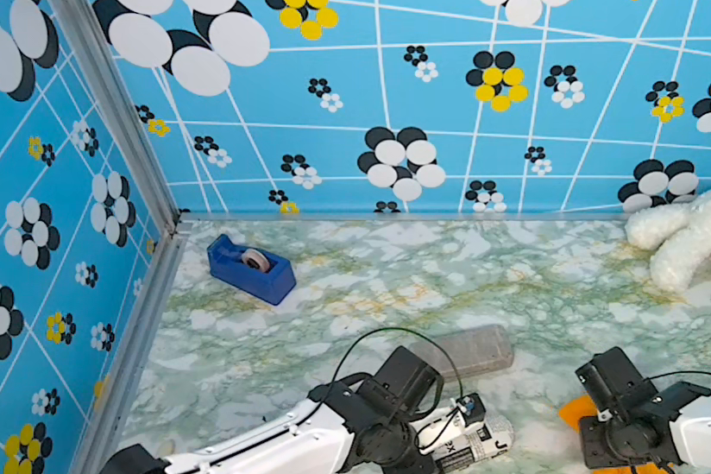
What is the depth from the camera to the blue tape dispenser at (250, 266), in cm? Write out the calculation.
Edges: (207, 245), (293, 288)
Actual size ≈ 16.4 cm
Apparent size = √((293 − 207)² + (288 − 245)²) = 96 px
Focal length ≈ 640 px
Depth = focal length × actual size ÷ apparent size = 640 × 16.4 ÷ 96 = 109.3 cm
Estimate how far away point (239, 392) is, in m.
0.997
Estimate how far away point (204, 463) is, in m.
0.483
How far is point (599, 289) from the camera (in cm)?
112.4
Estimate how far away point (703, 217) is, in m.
1.098
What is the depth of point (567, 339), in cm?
105.6
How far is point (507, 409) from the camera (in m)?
0.969
